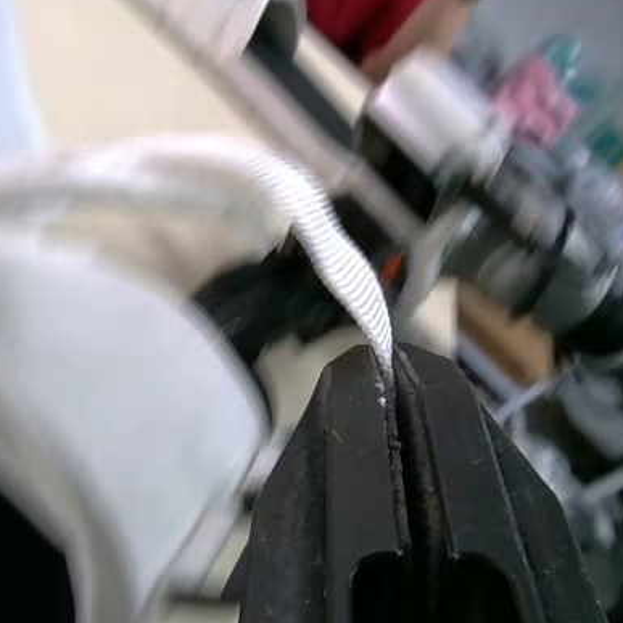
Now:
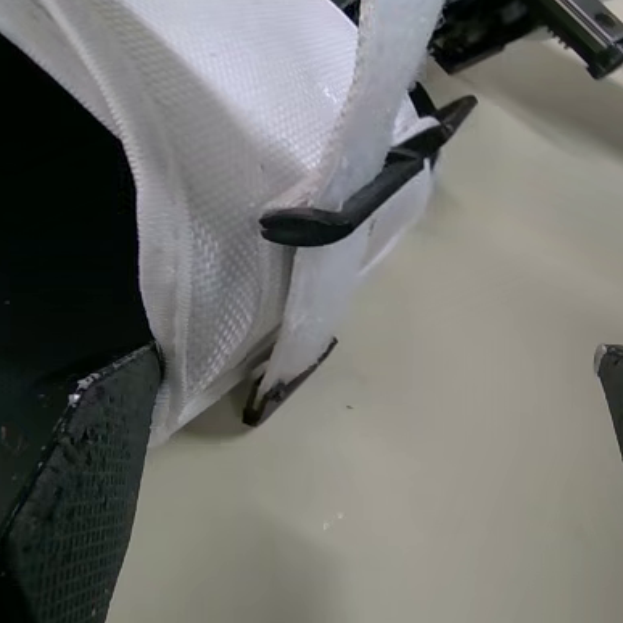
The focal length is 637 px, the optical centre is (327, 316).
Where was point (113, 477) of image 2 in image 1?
on the gripper
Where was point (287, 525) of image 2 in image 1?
out of view
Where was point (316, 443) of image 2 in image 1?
out of view
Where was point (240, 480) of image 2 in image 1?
out of view
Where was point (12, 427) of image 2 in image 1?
on the gripper
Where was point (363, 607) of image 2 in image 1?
out of view
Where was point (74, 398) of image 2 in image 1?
on the gripper
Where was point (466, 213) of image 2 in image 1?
hidden
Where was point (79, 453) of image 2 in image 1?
on the gripper
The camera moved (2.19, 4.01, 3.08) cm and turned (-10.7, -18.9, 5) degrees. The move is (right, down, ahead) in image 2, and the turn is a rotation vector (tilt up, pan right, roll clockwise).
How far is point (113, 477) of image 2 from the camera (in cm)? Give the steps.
Match in image 1: it moves with the camera, so can't triangulate
Depth ≈ 7.8 cm
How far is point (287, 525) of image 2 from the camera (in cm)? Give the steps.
Match in image 1: out of view, so can't triangulate
Depth ≈ 13.1 cm
